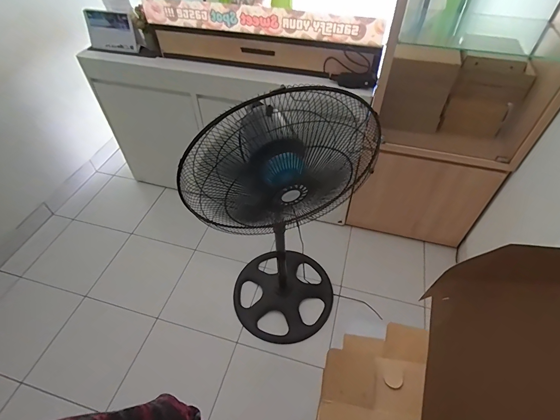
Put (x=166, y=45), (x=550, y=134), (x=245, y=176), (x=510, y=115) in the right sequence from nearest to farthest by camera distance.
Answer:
1. (x=245, y=176)
2. (x=550, y=134)
3. (x=510, y=115)
4. (x=166, y=45)

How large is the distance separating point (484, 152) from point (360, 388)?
1.28 metres

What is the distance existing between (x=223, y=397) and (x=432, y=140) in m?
1.40

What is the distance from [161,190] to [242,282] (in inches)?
32.86

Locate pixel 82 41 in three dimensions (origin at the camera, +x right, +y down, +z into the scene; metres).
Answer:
(-0.948, -0.806, 1.540)

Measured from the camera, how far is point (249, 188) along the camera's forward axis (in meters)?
0.74

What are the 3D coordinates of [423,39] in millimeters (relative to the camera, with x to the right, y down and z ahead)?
(720, -857, 1615)

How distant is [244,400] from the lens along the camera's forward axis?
1.32 meters

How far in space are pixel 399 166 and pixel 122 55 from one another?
4.799ft

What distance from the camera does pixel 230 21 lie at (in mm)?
1316

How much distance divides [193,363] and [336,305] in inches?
27.42

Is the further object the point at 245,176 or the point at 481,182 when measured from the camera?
the point at 481,182

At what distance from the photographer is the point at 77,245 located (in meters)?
1.81

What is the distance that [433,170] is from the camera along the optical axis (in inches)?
56.45

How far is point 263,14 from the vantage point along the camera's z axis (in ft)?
4.13

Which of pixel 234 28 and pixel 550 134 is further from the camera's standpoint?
pixel 234 28

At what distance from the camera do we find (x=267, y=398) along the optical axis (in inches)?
52.40

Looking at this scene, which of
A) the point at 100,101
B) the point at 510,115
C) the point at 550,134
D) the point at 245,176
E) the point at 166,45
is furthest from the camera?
the point at 100,101

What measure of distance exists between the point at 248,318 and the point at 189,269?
1.431ft

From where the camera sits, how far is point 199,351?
4.777 ft

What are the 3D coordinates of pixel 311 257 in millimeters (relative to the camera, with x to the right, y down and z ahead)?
(164, 245, 1663)

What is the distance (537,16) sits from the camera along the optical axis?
2.11 m

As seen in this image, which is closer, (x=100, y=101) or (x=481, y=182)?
(x=481, y=182)
